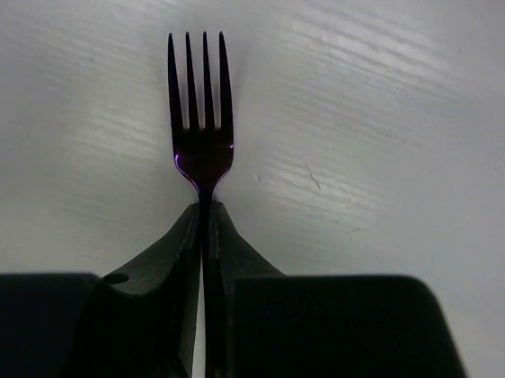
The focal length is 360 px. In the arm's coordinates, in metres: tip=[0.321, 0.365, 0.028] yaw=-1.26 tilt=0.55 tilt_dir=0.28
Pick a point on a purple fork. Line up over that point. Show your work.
Purple fork: pixel (202, 149)
Spot straight below the gripper: (206, 210)
Offset right in the image ≈ 0.000 m
Offset up in the image ≈ 0.028 m
Image right, in the arm's axes = (cos(yaw), sin(yaw)) = (cos(-1.26), sin(-1.26)) = (0.306, -0.952)
Image up, in the arm's axes = (-sin(yaw), cos(yaw)) = (0.952, 0.306)
Move = offset right × image right + offset up × image up = 0.000 × (0.306, -0.952) + 0.028 × (0.952, 0.306) = (0.027, 0.009) m
Goal = tip + move = (0.321, 0.365) + (0.027, 0.009) = (0.348, 0.374) m
Length of the move = √(0.027² + 0.009²) = 0.028 m
Lined up to begin with (within 0.02 m)? 0.028 ≥ 0.02, so no
